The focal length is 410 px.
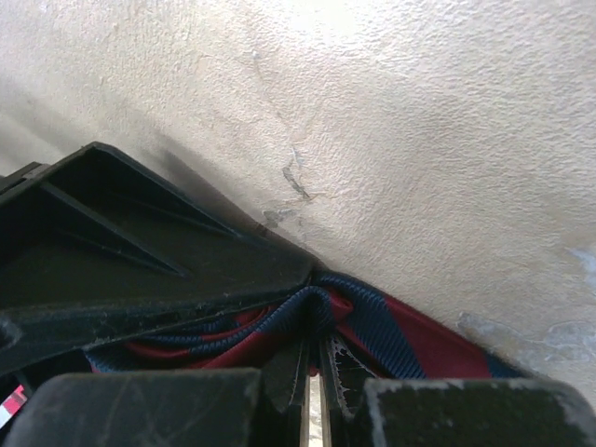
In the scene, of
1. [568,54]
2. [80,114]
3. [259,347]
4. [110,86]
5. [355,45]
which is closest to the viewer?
[568,54]

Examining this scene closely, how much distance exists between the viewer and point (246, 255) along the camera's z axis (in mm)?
129

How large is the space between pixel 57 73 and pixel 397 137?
13.5 centimetres

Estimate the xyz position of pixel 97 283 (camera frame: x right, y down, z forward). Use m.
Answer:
(-0.054, 0.016, 0.111)

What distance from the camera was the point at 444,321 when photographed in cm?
11.7

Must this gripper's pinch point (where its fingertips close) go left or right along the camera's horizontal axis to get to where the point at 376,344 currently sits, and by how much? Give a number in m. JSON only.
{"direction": "right", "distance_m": 0.018}

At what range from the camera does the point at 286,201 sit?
0.13 m

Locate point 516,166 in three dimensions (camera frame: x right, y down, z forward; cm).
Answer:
(4.5, -1.2, 8.1)

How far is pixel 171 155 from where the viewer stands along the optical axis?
14.6 centimetres

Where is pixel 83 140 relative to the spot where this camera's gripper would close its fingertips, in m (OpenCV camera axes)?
(-0.097, -0.073, 0.029)

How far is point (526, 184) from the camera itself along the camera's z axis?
0.267 feet

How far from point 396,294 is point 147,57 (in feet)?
0.34

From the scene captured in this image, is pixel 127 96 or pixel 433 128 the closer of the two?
pixel 433 128

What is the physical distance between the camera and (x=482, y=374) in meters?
0.11

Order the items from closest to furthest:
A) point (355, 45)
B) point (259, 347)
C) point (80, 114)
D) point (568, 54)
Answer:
point (568, 54) < point (355, 45) < point (259, 347) < point (80, 114)

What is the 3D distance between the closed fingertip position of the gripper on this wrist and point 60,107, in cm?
13.6

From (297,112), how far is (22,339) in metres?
0.08

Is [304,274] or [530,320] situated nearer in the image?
[530,320]

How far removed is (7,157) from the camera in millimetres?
234

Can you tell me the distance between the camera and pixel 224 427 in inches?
1.42

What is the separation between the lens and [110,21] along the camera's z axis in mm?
125

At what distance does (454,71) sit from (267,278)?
7.7 cm

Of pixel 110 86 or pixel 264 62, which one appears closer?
pixel 264 62

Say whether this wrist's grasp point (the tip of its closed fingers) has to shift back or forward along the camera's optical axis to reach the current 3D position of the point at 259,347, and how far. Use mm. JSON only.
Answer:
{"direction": "back", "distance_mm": 24}

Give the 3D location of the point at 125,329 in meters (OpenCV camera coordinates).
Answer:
(-0.044, 0.027, 0.106)

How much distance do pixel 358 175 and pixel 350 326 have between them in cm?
5.1
